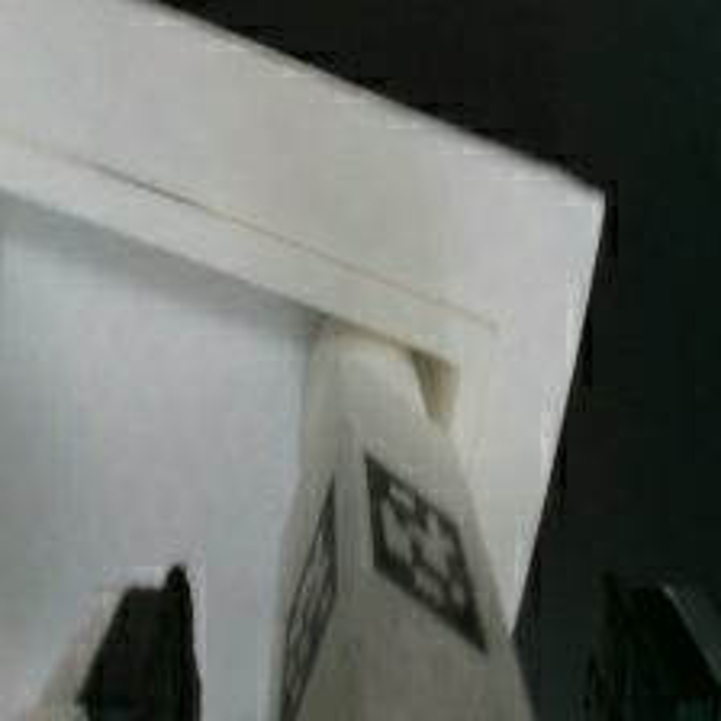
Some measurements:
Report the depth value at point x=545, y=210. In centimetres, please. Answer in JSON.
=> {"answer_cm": 11.6}
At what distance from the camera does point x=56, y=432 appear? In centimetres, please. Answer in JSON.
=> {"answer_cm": 14.6}
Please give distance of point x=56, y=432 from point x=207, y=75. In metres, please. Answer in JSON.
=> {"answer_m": 0.083}
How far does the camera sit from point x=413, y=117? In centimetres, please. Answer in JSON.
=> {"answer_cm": 11.1}
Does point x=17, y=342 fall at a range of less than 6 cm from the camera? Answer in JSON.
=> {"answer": false}
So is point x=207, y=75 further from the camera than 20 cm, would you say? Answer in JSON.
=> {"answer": false}
